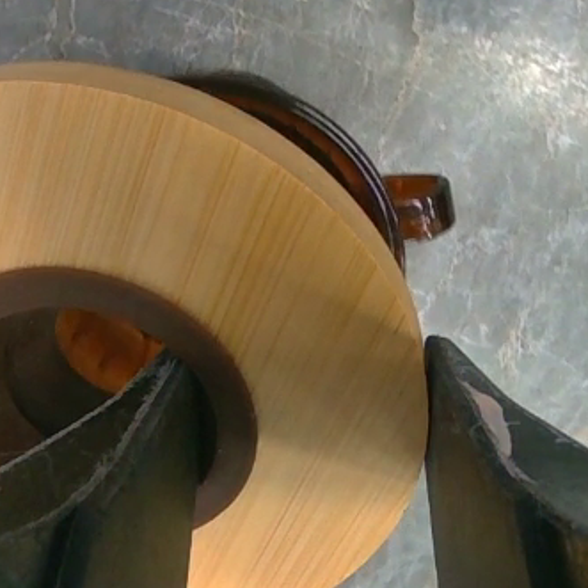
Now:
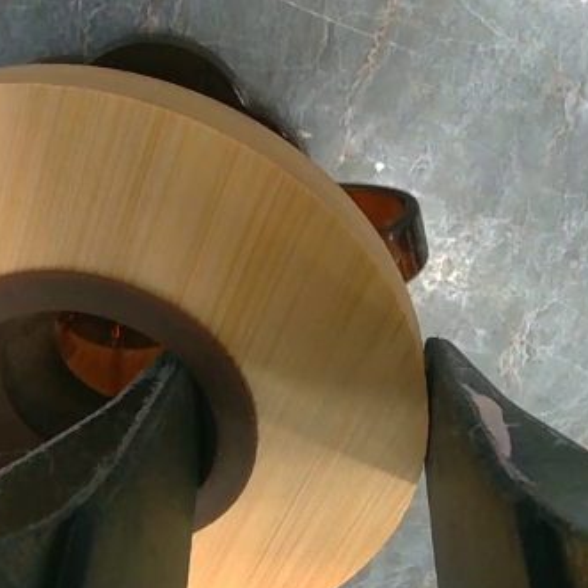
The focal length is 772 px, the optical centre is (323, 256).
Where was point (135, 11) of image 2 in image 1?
[223, 56]
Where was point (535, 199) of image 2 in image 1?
[526, 214]
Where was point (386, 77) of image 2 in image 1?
[411, 112]
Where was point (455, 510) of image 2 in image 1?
on the gripper
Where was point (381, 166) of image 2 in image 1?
hidden
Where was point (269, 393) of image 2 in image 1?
moved
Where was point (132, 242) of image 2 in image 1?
moved
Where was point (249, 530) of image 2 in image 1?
moved
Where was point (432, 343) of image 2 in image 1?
on the gripper
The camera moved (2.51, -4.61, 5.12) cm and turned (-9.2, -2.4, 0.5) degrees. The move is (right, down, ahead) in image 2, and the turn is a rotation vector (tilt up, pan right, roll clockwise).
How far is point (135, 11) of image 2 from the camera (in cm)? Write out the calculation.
Match in image 1: (223, 56)
Lens distortion: small
Corrected for the turn = (223, 56) rotated by (9.2, 2.4, -0.5) degrees = (249, -81)
Disparity in x = 249 − 135 = 114 px
Pixels from centre = 249 − 323 = -74 px
Depth = (focal length × move right − pixels from centre × move ahead) ÷ disparity = (772 × 2.51 − (-74) × 5.12) ÷ 114 = (1937.72 − (-378.88)) ÷ 114 = 2316.6 ÷ 114 = 20.3 cm
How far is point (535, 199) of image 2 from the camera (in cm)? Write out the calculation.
Match in image 1: (526, 214)
Lens distortion: small
Corrected for the turn = (526, 214) rotated by (9.2, 2.4, -0.5) degrees = (565, 84)
Disparity in y = 84 − 199 = -115 px
Pixels from centre = 84 − 256 = -172 px
Depth = (focal length × move down − pixels from centre × move ahead) ÷ disparity = (772 × (-4.61) − (-172) × 5.12) ÷ (-115) = (-3558.92 − (-880.64)) ÷ (-115) = -2678.28 ÷ (-115) = 23.3 cm
